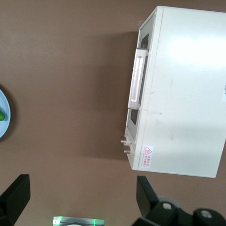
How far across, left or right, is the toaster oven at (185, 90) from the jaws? Right: 19.4 cm.
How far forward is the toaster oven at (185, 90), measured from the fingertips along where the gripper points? 24.1 cm.
